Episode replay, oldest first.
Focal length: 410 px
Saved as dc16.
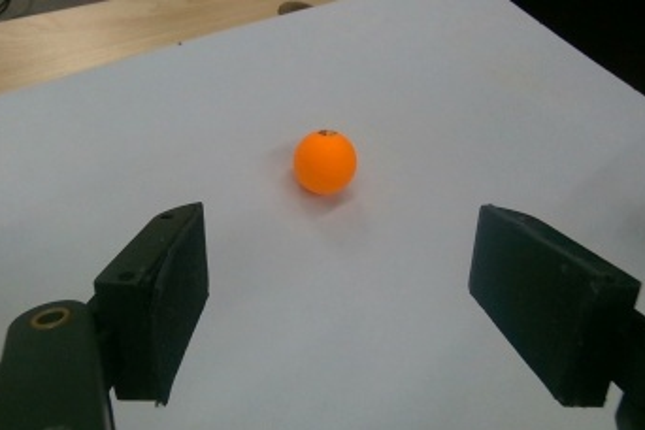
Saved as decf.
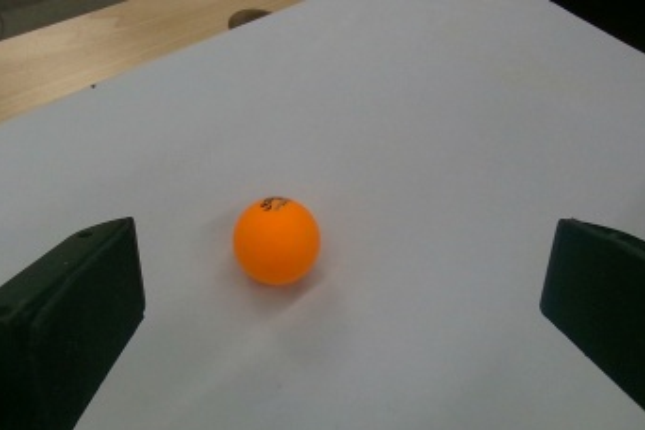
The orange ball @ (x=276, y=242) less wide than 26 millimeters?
no
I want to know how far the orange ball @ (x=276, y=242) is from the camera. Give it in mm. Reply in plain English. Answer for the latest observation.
It's about 176 millimeters away.
